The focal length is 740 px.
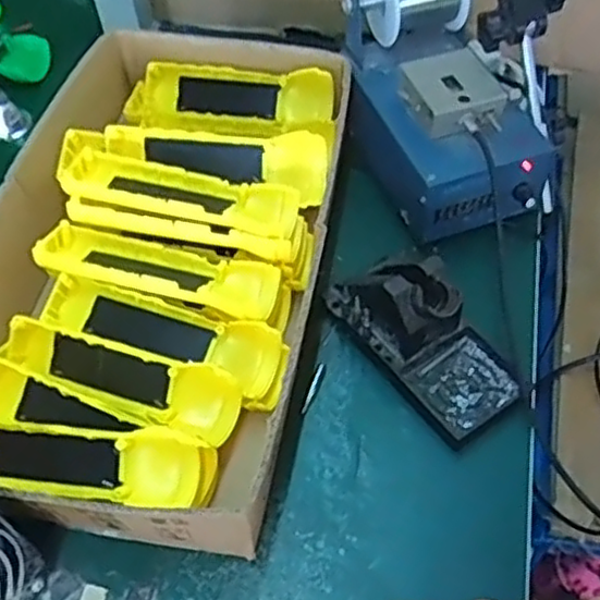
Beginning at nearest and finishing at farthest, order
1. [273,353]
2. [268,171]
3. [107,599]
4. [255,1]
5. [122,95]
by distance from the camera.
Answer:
[107,599]
[273,353]
[268,171]
[122,95]
[255,1]

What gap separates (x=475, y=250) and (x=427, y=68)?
0.493 feet

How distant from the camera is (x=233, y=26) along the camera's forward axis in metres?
0.824

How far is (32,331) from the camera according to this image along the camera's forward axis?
514mm

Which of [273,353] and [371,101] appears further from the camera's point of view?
[371,101]

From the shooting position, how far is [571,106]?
99.1 cm

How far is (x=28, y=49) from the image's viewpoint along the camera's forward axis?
2.618 feet

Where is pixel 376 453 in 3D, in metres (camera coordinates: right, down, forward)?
(0.053, 0.106, 0.498)

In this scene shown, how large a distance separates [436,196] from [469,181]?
28mm

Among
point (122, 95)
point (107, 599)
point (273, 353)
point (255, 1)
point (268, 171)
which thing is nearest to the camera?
point (107, 599)

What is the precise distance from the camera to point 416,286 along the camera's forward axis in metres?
0.495

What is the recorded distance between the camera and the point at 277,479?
1.598 feet

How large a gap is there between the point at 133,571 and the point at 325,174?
0.313 meters

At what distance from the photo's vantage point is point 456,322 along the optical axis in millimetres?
540

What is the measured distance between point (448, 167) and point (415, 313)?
0.448 feet

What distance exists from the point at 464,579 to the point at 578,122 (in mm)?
734

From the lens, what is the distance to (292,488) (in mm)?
483

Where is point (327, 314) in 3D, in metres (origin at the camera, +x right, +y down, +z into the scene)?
(0.022, 0.012, 0.570)

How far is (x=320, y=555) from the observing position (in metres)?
0.453

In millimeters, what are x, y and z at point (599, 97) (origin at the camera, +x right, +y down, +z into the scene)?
(390, -261, 965)

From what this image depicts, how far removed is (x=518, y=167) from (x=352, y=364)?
207mm

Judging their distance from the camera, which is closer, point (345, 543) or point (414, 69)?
point (345, 543)

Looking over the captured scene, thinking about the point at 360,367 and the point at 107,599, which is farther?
the point at 360,367
